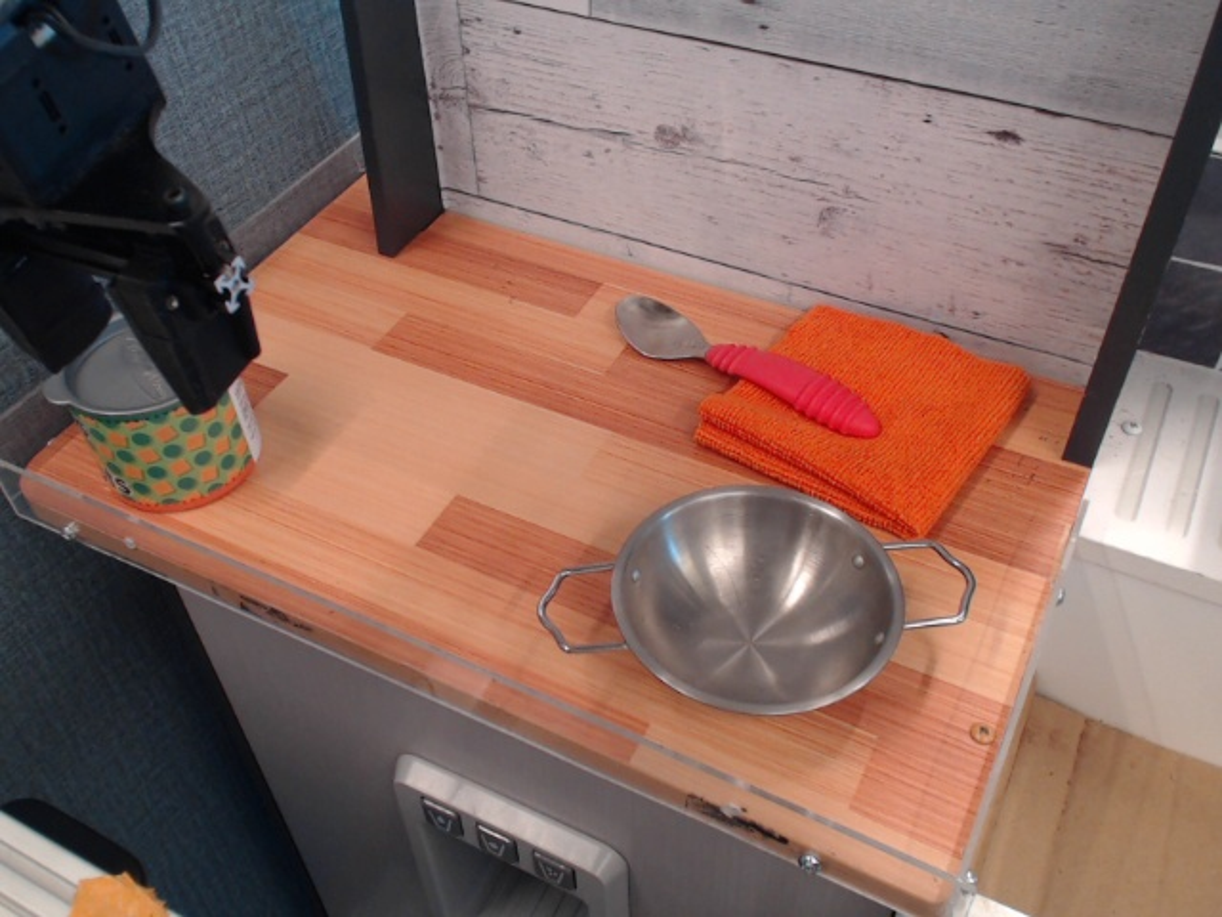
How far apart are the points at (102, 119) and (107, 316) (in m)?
0.080
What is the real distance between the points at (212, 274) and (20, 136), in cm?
4.9
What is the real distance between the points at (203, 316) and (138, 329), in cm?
1.5
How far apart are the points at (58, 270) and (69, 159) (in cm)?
6.1
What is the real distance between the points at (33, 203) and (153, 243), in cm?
2.9
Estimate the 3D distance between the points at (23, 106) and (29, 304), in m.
0.075
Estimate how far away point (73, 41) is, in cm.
26.1
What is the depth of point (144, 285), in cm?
26.3
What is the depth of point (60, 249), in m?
0.286
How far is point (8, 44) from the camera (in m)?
0.247
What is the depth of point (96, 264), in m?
0.284
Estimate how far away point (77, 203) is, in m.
0.259
